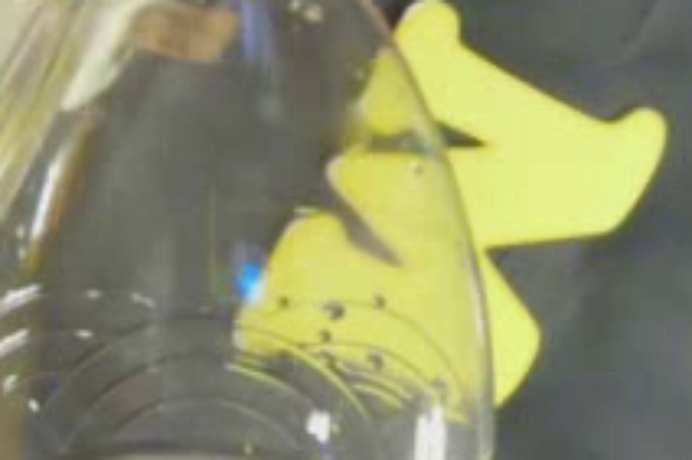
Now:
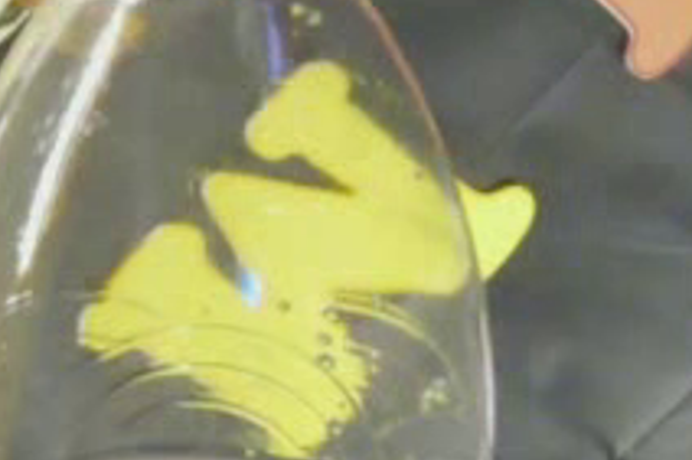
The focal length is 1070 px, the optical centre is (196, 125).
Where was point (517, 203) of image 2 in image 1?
[645, 126]
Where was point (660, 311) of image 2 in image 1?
out of view
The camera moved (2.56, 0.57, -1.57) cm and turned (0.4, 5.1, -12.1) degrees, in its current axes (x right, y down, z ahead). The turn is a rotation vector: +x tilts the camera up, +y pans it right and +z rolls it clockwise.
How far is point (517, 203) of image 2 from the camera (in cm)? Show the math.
Same point in image 1: (645, 126)
Lens distortion: too large to triangulate
Depth ≈ 93.8 cm
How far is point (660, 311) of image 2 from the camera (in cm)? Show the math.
Same point in image 1: out of view, so can't triangulate
Depth ≈ 99.6 cm
